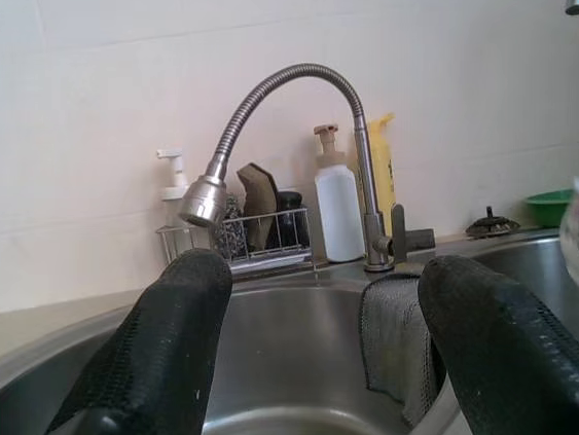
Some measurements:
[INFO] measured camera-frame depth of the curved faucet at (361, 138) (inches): 20
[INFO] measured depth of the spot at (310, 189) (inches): 24
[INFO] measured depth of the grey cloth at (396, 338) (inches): 16
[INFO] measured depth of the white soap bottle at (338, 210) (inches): 23
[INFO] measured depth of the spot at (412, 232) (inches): 25
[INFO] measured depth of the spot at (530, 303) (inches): 3
